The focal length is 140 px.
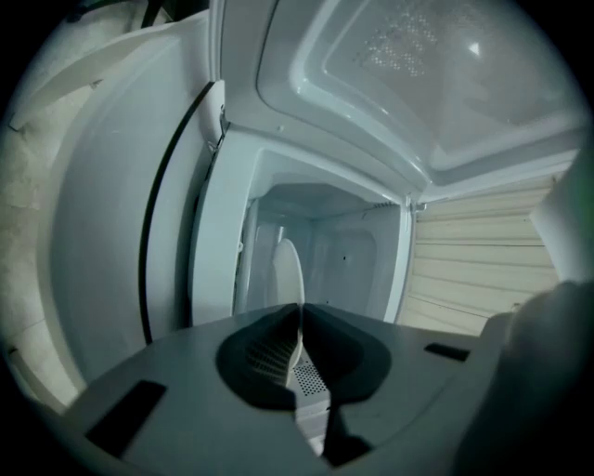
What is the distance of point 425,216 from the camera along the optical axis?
139.8cm

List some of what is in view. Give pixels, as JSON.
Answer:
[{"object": "plate", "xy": [287, 272]}]

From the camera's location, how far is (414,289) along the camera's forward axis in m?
1.38

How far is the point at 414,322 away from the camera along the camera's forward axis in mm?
1253

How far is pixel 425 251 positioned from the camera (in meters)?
1.35
